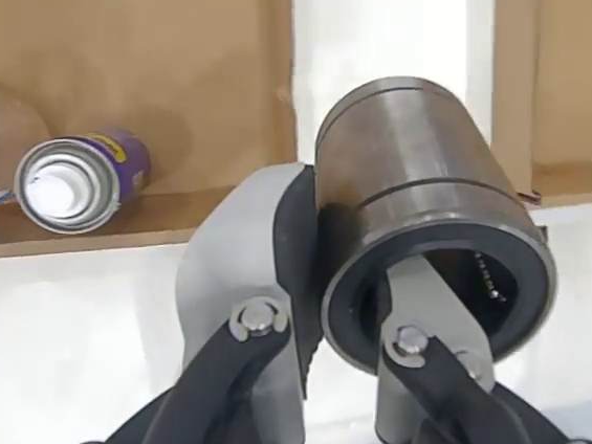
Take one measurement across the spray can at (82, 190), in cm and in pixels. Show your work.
Physical size ≈ 4.5 cm
Edges: (77, 136), (87, 233)
Apparent size = sqrt((87 - 77)^2 + (233 - 136)^2) = 98 px
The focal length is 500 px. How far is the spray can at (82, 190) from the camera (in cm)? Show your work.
Depth = focal length * physical size / apparent size = 500 * 4.5 / 98 = 23.0 cm
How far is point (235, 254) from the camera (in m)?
0.11
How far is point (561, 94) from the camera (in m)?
0.37
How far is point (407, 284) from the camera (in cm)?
10.9
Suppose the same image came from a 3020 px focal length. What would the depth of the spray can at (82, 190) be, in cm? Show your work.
Depth = focal length * physical size / apparent size = 3020 * 4.5 / 98 = 138.7 cm
